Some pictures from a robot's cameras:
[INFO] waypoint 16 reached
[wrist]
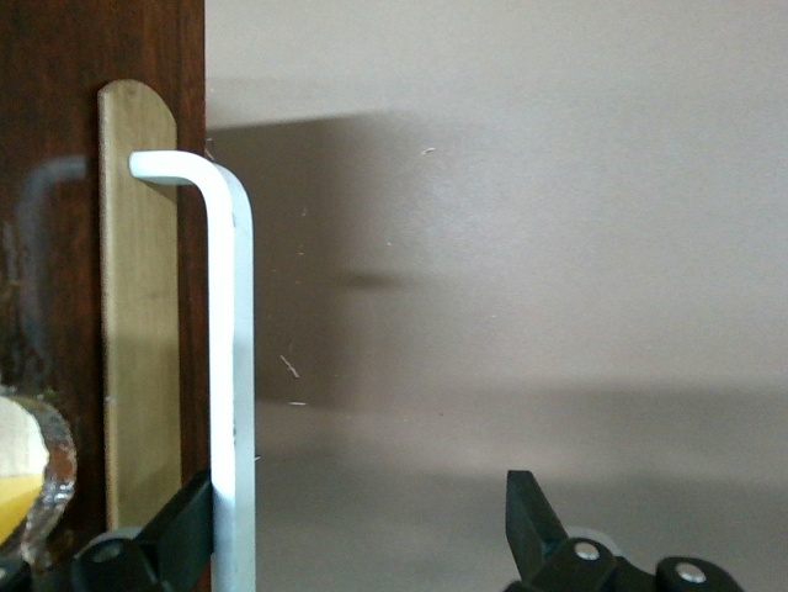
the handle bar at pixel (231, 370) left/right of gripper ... left
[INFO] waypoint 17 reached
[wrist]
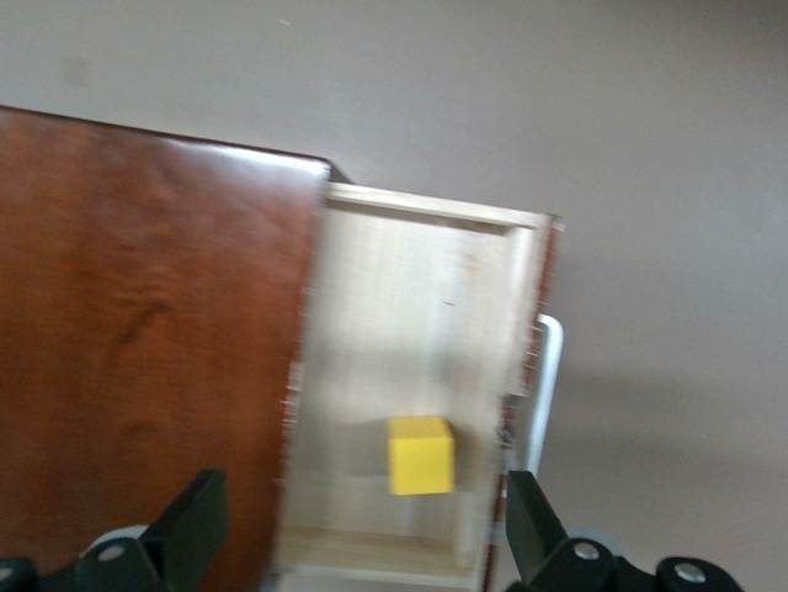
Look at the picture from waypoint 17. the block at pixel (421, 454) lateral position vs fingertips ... right: 0.03 metres
